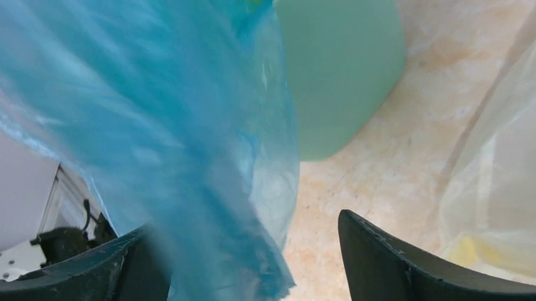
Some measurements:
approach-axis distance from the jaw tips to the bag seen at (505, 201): 6.9 cm
